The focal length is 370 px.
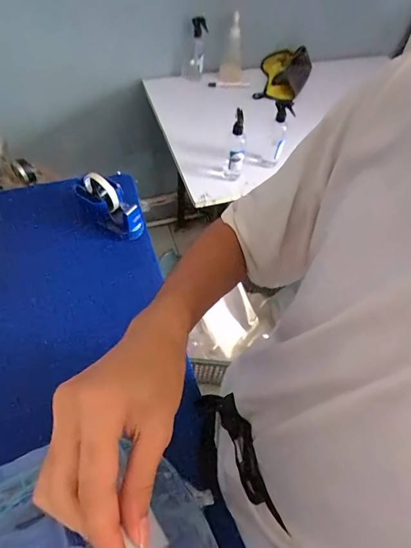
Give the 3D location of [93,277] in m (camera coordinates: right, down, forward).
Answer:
(-0.242, 0.008, 0.805)

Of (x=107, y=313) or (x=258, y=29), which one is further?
(x=258, y=29)

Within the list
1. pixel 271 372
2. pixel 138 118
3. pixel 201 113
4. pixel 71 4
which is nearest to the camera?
pixel 271 372

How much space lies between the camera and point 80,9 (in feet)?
2.056

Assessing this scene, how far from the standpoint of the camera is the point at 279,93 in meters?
1.298

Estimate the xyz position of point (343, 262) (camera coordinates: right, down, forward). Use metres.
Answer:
(0.096, -0.008, 0.257)

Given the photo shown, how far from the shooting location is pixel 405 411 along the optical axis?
0.210m

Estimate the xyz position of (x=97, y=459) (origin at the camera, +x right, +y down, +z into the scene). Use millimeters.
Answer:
(-54, 94, 188)

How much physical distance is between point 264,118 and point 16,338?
3.420 feet

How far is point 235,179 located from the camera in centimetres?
102.2

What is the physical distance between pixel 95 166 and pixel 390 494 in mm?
1514

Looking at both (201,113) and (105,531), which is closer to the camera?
(105,531)

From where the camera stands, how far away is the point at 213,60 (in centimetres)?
123.4

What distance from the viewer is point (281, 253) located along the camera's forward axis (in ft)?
1.258

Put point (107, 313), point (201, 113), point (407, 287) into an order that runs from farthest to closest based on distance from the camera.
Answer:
point (201, 113) → point (107, 313) → point (407, 287)

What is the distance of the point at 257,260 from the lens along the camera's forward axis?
41.9 cm

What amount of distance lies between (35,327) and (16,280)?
0.108 metres

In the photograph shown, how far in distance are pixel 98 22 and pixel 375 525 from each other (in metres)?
0.897

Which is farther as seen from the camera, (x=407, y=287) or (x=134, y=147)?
(x=134, y=147)

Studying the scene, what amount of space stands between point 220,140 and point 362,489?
47.64 inches

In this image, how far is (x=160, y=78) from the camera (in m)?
1.263

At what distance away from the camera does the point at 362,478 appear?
23.9cm

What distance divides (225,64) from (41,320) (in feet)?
3.317
